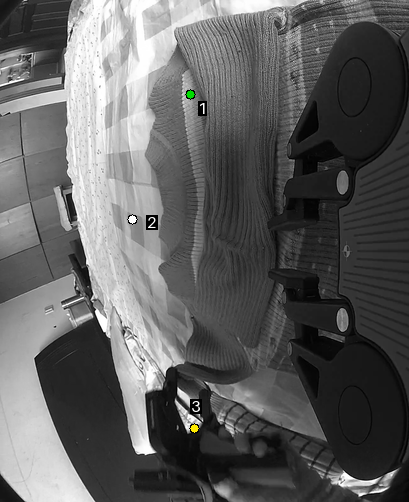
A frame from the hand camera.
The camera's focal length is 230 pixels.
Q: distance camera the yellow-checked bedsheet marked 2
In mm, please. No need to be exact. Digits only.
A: 404
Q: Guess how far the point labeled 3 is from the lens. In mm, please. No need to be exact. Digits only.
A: 523
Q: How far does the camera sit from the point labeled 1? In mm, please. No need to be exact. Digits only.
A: 186
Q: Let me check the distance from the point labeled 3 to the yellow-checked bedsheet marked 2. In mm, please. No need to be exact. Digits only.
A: 582
